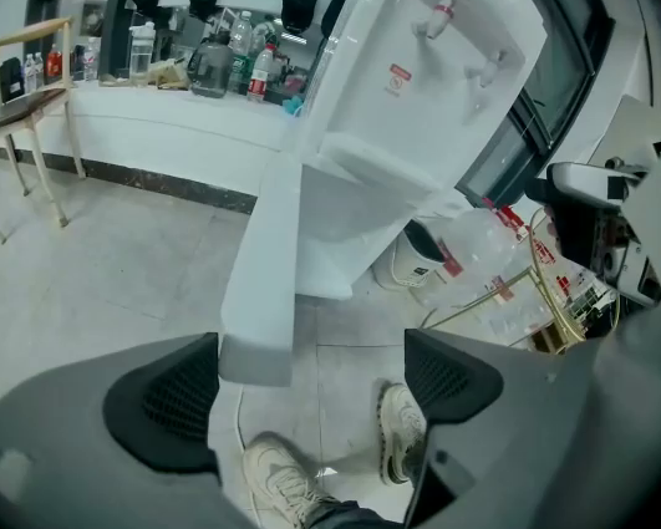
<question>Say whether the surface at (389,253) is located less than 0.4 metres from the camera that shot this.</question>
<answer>No.</answer>
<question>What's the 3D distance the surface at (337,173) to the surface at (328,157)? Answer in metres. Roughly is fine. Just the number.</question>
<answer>0.03</answer>
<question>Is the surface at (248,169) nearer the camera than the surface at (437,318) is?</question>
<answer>Yes.</answer>
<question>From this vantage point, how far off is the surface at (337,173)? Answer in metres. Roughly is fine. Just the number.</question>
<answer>0.27</answer>
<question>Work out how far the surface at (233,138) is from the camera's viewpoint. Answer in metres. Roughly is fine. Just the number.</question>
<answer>0.45</answer>
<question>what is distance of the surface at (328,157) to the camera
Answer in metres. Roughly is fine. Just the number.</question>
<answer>0.25</answer>
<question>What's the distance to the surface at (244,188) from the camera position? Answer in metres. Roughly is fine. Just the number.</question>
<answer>0.59</answer>
